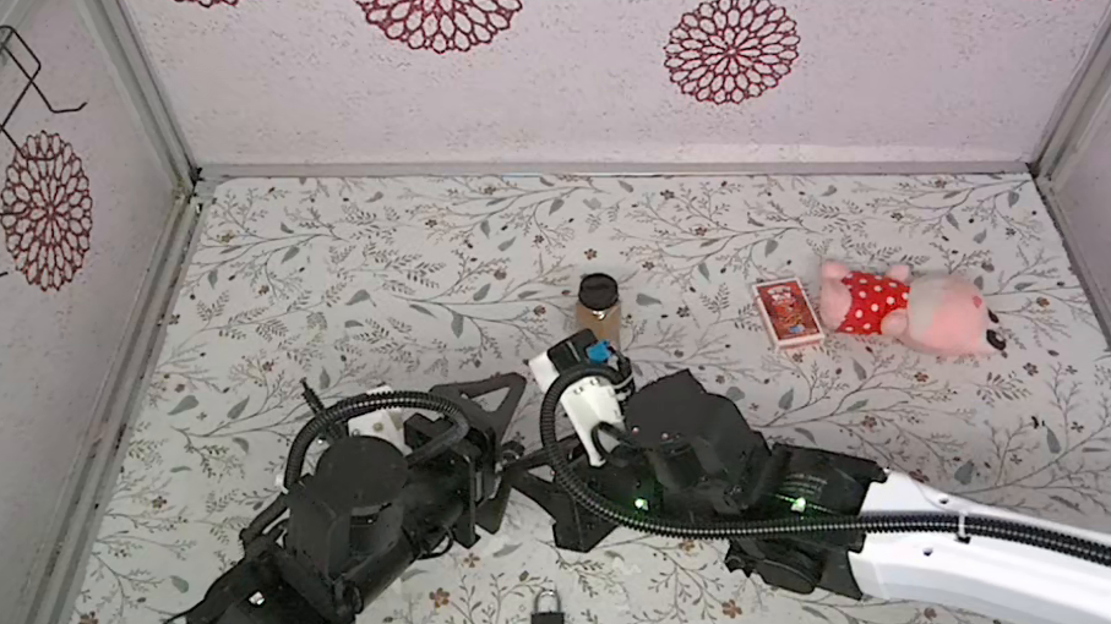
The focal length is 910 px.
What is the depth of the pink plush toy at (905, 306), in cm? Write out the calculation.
Actual size: about 18.7 cm
Edge pixels: (820, 290), (990, 321)
Size in the image = sqrt((990 - 820)^2 + (321 - 290)^2) = 173 px
Distance = focal length * actual size / size in the image = 910 * 18.7 / 173 = 98.4 cm
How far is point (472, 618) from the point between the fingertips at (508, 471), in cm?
21.8
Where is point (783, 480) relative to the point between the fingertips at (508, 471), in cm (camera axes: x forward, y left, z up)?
-15.0, -18.5, 3.0
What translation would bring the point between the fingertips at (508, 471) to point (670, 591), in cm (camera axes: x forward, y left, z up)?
15.0, -14.5, -15.1
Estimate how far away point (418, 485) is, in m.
0.651
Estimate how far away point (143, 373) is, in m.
1.051
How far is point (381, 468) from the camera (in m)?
0.572
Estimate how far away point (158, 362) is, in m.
1.053
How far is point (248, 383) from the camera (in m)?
1.030
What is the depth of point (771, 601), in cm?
86.9
